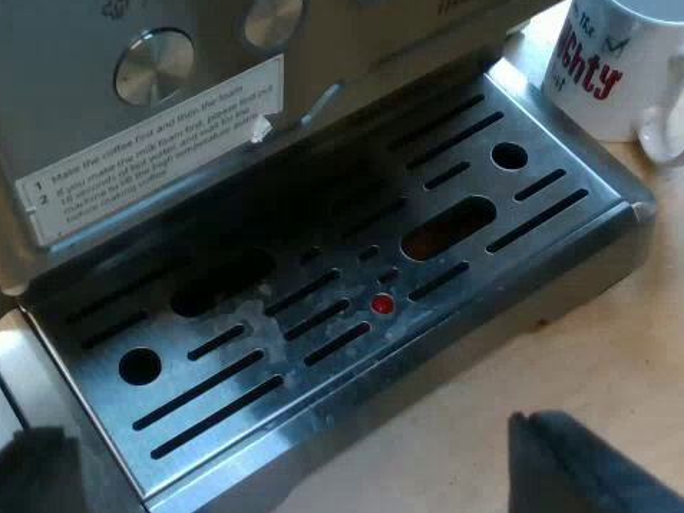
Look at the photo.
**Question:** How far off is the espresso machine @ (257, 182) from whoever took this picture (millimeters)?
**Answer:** It's 442mm away.

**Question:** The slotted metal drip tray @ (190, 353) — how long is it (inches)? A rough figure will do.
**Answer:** 11in or so.

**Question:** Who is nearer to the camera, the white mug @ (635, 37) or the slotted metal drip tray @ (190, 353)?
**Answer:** The slotted metal drip tray is the nearer one.

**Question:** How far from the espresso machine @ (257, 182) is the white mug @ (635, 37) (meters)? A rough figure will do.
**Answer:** 0.22m

